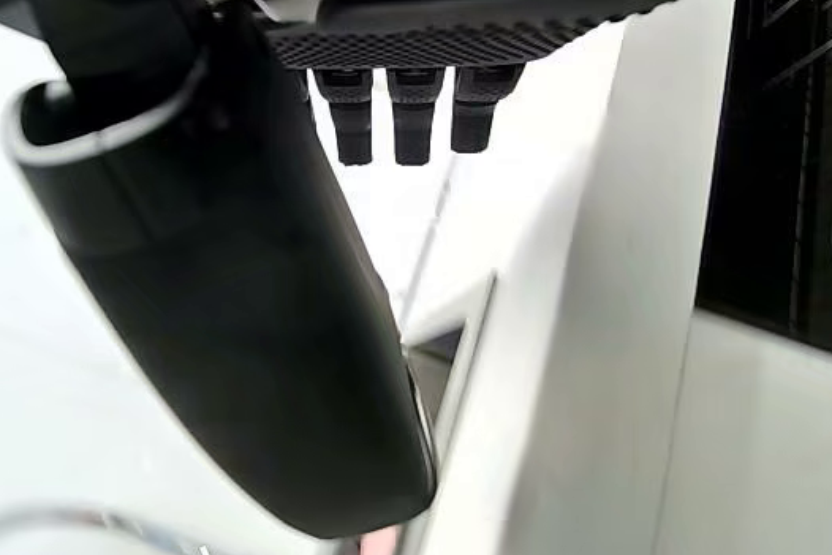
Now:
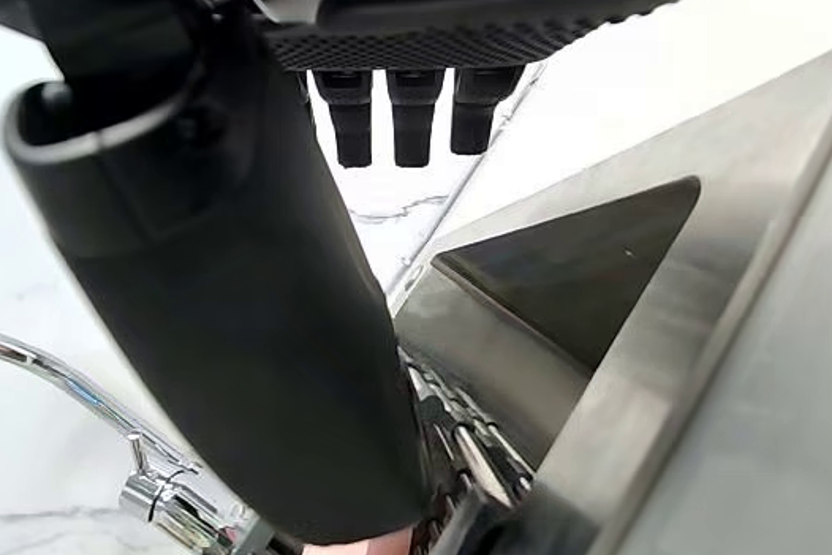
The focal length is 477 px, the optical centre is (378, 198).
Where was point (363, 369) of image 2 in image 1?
on the gripper
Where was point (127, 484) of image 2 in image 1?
out of view
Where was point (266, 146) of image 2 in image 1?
on the gripper
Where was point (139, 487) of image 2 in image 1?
out of view
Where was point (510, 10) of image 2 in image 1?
on the gripper
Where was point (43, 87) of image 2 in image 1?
on the gripper
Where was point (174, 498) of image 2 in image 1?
out of view
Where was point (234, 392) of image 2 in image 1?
on the gripper
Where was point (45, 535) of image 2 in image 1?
out of view
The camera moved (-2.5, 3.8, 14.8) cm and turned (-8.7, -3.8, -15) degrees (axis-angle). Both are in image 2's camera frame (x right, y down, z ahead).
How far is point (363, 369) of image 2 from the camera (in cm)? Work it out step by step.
Same point in image 1: it moves with the camera, so can't triangulate
Depth ≈ 7.0 cm
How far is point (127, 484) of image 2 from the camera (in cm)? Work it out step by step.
Same point in image 1: out of view, so can't triangulate
Depth ≈ 37.1 cm
